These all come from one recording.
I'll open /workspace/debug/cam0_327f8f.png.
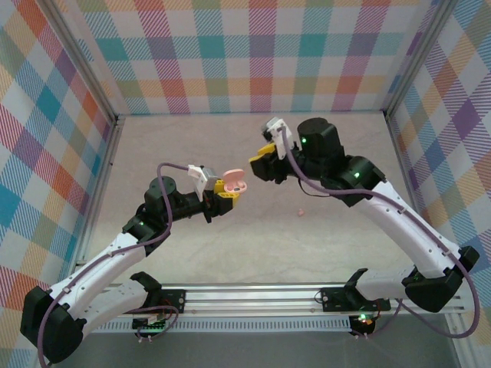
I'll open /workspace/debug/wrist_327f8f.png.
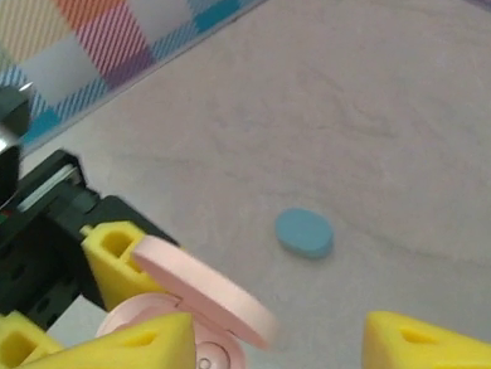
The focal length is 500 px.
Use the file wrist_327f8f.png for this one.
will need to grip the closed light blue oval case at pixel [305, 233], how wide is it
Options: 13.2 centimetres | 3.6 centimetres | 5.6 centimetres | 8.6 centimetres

5.6 centimetres

